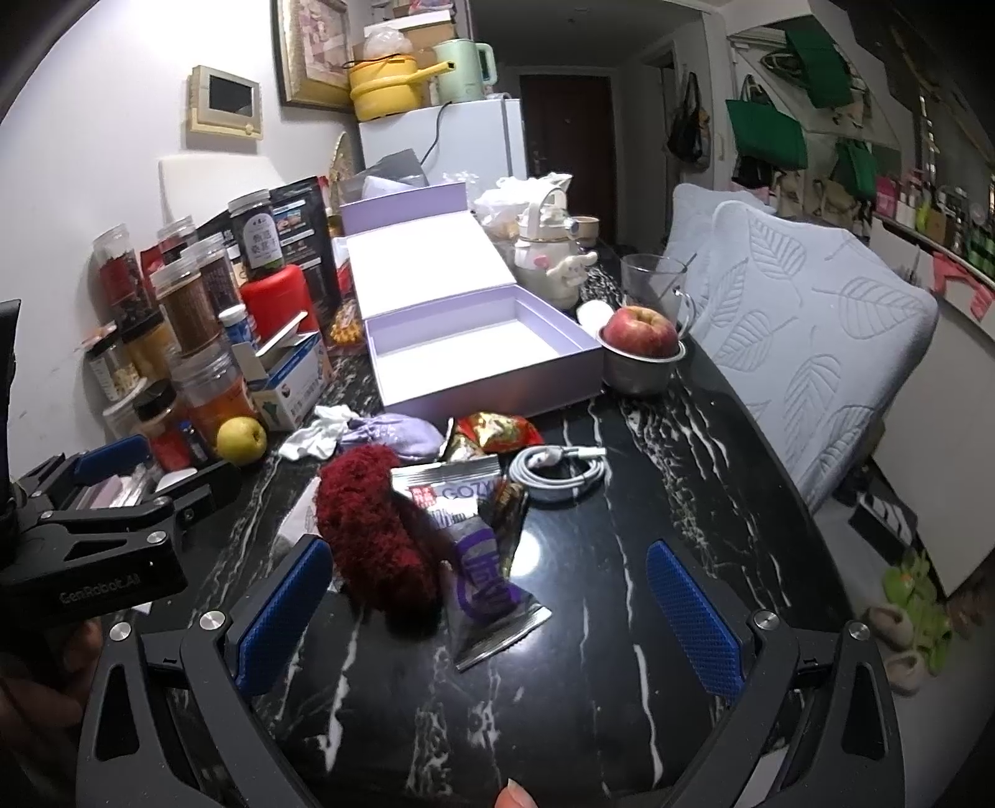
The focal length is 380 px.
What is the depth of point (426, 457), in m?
0.272
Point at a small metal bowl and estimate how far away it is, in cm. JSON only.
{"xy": [630, 374], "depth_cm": 35.5}
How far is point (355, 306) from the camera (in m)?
0.532
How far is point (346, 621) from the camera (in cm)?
22.3
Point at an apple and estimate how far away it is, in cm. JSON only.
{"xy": [637, 329], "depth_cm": 33.5}
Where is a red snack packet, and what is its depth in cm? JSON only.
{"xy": [495, 433], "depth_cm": 31.4}
